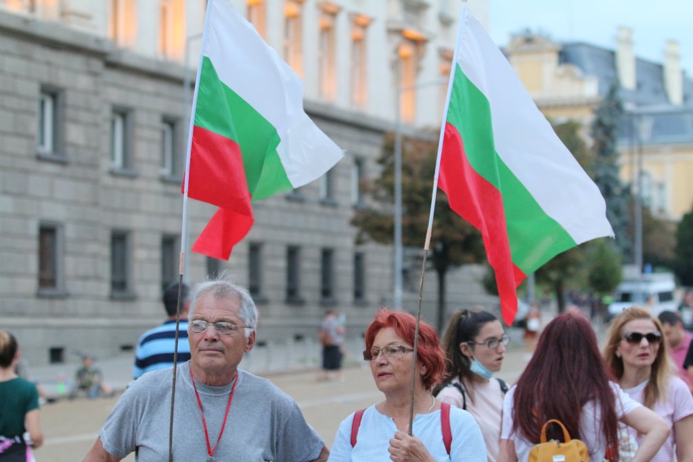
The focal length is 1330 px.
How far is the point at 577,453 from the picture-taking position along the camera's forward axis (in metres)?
5.84

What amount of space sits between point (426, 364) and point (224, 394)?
0.82m

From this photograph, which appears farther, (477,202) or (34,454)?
(34,454)

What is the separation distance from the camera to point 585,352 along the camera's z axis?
6.12 metres

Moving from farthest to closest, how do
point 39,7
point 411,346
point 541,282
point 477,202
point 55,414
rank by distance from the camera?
point 541,282, point 39,7, point 55,414, point 477,202, point 411,346

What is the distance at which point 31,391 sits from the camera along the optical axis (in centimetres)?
791

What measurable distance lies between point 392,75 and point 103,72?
60.1ft

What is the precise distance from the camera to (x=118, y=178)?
36.3 m

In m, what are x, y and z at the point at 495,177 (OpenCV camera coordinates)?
(0.73, -0.26, 6.56)

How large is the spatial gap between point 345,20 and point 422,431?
4458 centimetres

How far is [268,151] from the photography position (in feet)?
22.9

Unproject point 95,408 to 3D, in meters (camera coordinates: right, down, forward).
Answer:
(-4.41, 3.13, 23.44)

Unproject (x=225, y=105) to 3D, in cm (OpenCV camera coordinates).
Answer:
(-61, -63, 671)

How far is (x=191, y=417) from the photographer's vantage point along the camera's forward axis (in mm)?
5289

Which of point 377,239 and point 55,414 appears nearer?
point 55,414

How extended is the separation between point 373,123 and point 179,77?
1222cm

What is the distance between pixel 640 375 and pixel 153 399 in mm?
3048

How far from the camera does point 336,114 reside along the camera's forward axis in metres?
46.7

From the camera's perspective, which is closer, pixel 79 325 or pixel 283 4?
pixel 79 325

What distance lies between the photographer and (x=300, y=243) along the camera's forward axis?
45.9 metres

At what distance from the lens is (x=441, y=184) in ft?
20.8

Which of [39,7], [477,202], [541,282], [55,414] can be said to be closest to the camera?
[477,202]

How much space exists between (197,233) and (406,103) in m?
16.1
